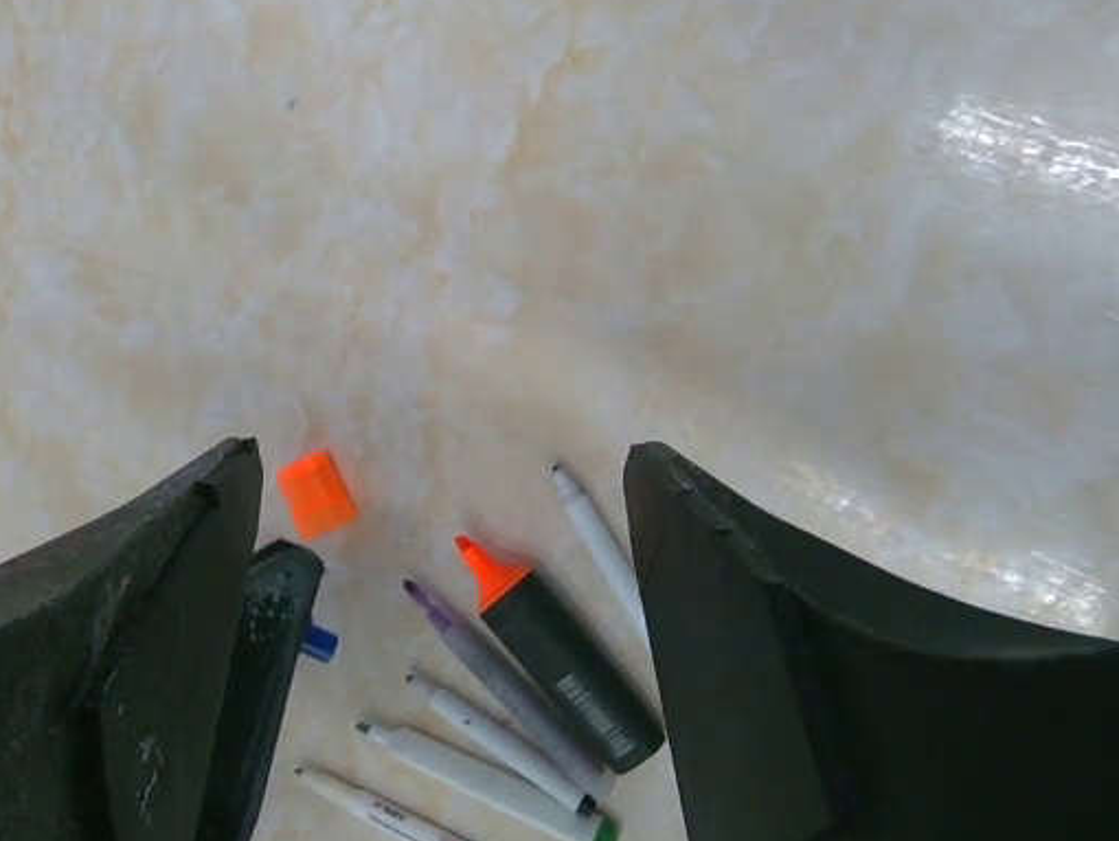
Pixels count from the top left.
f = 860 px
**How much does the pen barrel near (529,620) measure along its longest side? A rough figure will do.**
Approximately 7 centimeters.

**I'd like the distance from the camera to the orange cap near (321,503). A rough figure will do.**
Approximately 35 centimeters.

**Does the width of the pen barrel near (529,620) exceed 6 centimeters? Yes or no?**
No.

